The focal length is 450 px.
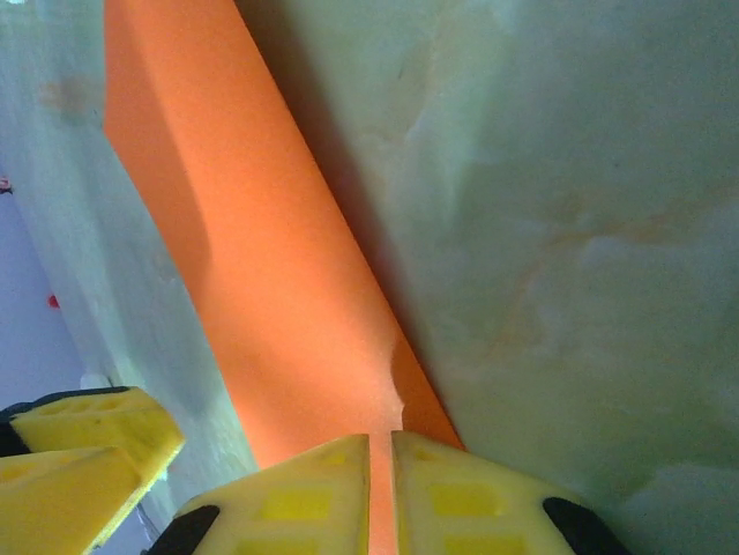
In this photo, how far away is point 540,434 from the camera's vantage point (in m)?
0.066

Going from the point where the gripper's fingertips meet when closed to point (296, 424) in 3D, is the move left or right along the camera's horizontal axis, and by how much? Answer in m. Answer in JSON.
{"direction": "left", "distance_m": 0.023}

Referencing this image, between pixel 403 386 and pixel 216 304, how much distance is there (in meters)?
0.081

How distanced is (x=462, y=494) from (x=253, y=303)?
0.075 meters

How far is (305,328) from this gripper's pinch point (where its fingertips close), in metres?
0.032

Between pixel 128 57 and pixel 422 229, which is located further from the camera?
pixel 128 57

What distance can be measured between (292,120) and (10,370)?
70.9 cm

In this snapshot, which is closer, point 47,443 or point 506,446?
point 506,446

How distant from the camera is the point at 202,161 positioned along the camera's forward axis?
115 millimetres

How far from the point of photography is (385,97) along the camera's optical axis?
6.8 cm

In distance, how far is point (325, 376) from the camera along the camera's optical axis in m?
0.105

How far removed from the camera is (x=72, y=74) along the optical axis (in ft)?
0.627

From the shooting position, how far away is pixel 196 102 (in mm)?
107

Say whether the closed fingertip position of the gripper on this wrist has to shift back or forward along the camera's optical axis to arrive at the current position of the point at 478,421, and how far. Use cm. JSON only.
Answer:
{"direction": "back", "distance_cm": 1.8}

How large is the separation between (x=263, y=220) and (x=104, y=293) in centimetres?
25.2

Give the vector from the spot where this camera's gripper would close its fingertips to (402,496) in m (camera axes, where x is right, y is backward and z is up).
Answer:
(0.003, 0.027, 0.004)

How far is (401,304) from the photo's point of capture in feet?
0.261

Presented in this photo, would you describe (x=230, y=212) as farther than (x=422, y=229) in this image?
Yes

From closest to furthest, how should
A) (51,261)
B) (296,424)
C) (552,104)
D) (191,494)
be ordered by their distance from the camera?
(552,104) → (296,424) → (191,494) → (51,261)

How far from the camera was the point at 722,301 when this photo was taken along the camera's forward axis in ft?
0.145

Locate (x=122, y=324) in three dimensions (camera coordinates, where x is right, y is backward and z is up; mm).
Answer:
(-159, -285, -29)

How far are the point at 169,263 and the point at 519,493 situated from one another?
150 millimetres

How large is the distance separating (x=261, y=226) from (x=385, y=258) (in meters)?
0.038

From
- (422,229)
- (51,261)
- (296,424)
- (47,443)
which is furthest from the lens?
(51,261)

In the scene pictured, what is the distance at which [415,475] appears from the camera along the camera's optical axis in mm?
72

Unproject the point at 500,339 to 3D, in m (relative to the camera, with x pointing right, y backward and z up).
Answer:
(0.019, -0.066, -0.009)

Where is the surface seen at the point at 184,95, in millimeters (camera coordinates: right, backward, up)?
(-47, -111, 45)
